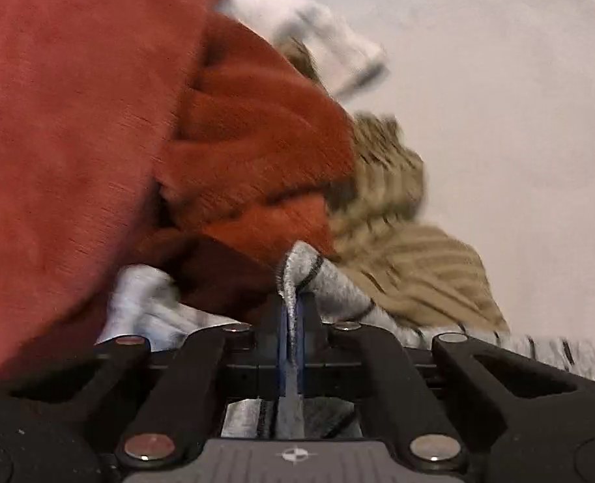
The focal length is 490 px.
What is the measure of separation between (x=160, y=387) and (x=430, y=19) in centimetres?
55.8

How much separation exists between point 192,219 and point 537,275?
21.9cm

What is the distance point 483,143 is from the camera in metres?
0.38

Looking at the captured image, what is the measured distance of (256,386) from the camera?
0.329ft

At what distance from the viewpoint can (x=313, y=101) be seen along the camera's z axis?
12.02 inches

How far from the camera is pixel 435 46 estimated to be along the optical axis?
480mm

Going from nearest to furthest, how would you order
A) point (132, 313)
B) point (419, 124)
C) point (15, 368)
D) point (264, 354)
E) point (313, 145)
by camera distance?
point (264, 354)
point (132, 313)
point (15, 368)
point (313, 145)
point (419, 124)

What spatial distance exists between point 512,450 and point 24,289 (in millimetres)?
256

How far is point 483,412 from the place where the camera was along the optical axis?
0.237 ft

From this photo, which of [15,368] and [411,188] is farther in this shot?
[411,188]

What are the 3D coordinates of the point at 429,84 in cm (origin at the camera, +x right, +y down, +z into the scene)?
(12.8, -14.9, 43.9)

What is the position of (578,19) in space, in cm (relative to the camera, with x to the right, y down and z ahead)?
(33.7, -25.4, 46.4)

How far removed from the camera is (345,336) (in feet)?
0.36

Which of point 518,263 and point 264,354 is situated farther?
point 518,263

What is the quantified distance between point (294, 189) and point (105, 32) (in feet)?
0.52

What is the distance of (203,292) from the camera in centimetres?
23.5

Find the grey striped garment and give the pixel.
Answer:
(311,276)

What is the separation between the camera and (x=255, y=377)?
3.92 inches
